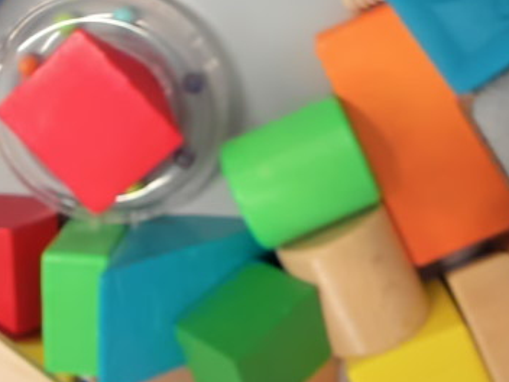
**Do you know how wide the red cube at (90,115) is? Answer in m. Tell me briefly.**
My estimate is 0.047 m.

